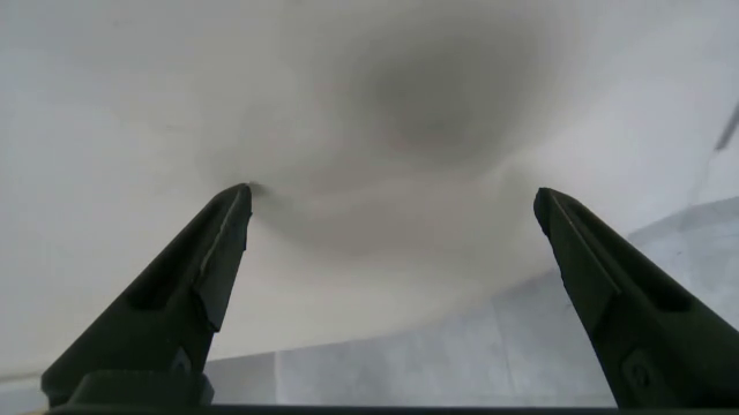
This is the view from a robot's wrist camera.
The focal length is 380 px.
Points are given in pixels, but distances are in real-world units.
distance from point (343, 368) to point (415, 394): 0.18 m
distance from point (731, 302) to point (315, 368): 0.75 m
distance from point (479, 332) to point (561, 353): 0.13 m
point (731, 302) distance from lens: 0.49 m
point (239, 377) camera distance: 0.82 m
